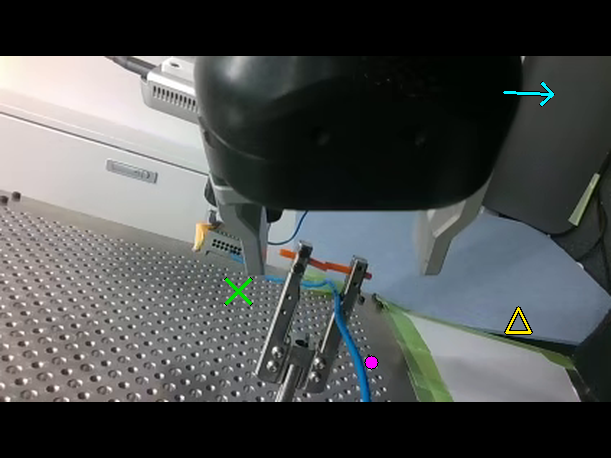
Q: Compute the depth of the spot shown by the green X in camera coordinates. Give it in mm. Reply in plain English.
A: The camera sees the spot shown by the green X at a depth of 534 millimetres.
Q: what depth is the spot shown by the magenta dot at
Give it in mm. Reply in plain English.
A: From the viewpoint of this photo, the spot shown by the magenta dot is 468 millimetres away.
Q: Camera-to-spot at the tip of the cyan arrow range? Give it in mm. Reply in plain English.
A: The range from the camera to the spot at the tip of the cyan arrow is 1101 millimetres.
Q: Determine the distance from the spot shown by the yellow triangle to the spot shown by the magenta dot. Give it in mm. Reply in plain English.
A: The spot shown by the magenta dot lies at a distance from the spot shown by the yellow triangle of about 410 millimetres.
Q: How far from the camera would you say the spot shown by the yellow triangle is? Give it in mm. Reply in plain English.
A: Along the camera's viewing axis, the spot shown by the yellow triangle is 756 millimetres out.
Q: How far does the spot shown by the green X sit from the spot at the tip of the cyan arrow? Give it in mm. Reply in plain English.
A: As the crow flies, the spot at the tip of the cyan arrow to the spot shown by the green X is 995 millimetres.
